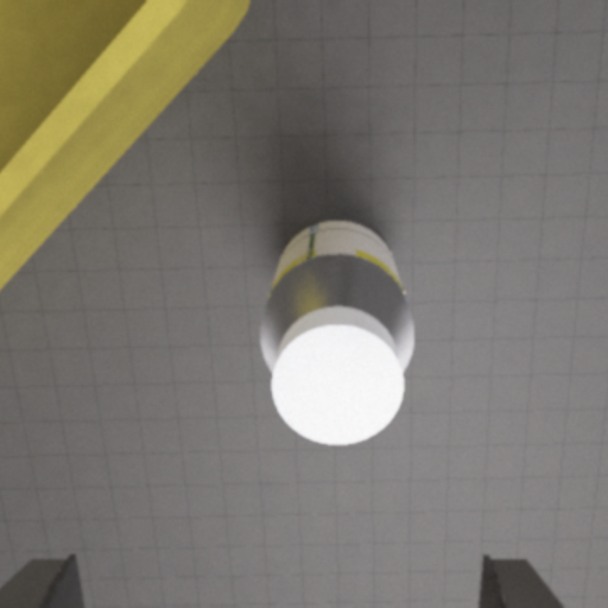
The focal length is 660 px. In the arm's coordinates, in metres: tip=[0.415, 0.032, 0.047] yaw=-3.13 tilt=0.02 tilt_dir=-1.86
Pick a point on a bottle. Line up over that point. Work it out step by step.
Bottle: at (336, 330)
Going straight down, the gripper lands at: (301, 400)
Gap right in the picture ≈ 0.009 m
Gap up in the picture ≈ 0.027 m
Picture right, in the arm's axes = (cos(yaw), sin(yaw)) = (cos(-3.13), sin(-3.13)) = (-1.000, -0.012)
Picture up, in the arm's axes = (-sin(yaw), cos(yaw)) = (0.012, -1.000)
Move = gap right · picture right + gap up · picture up = 0.009 · (-1.000, -0.012) + 0.027 · (0.012, -1.000) = (-0.009, -0.027) m
Goal = tip + move = (0.415, 0.032) + (-0.009, -0.027) = (0.406, 0.005) m
Distance to move = √((-0.009)² + (-0.027)²) = 0.028 m
Lined up to begin with (within 0.02 m)? 0.028 ≥ 0.02, so no
